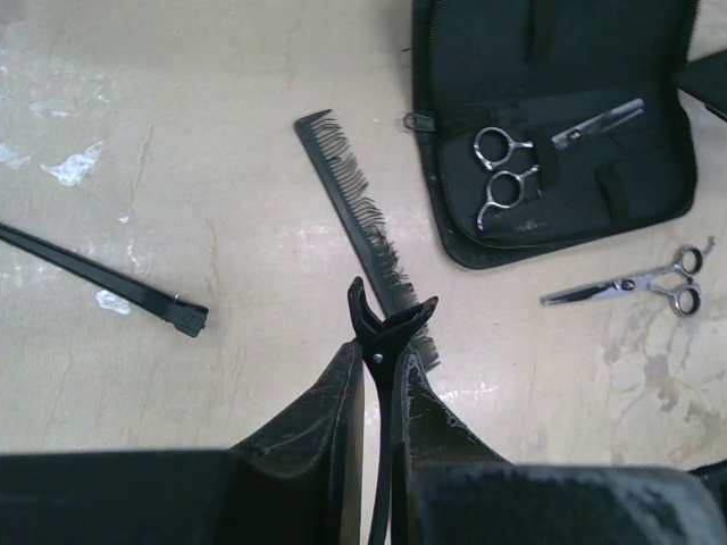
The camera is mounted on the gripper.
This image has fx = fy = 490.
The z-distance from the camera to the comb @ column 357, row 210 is 0.297 m.
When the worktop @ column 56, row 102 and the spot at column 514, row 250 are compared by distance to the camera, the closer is the worktop @ column 56, row 102.
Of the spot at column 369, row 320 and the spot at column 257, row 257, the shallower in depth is the spot at column 369, row 320.
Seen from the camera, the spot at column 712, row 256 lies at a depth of 0.370 m.
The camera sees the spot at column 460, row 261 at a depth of 0.305 m.
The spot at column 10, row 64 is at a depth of 0.258 m.
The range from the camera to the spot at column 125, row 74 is 0.270 m.
